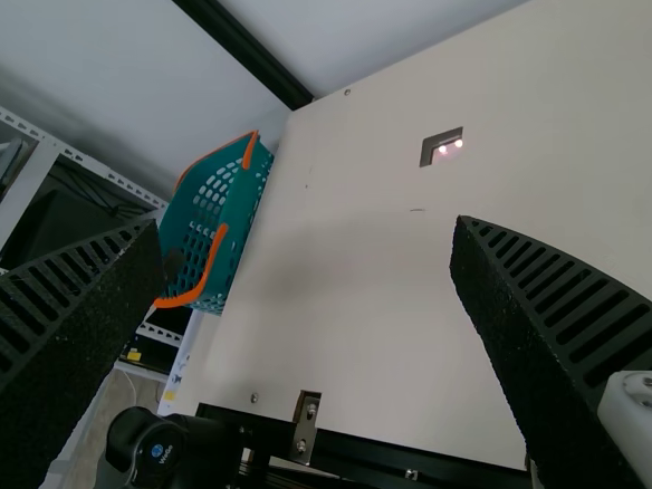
Estimate the distance between the camera and point x=156, y=389. Give it in inches.
Answer:
86.8
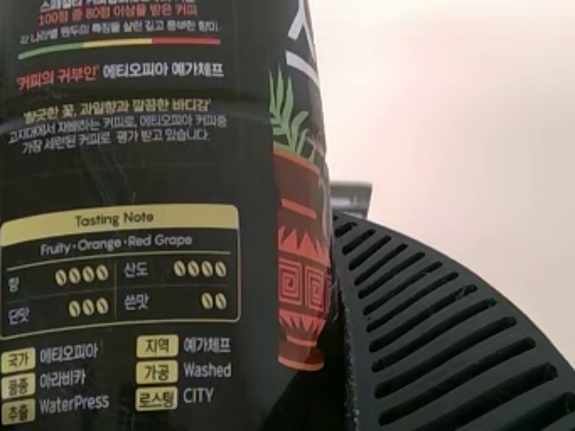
Estimate the distance between the camera and point x=198, y=167. Give it in inches.
Answer:
3.5
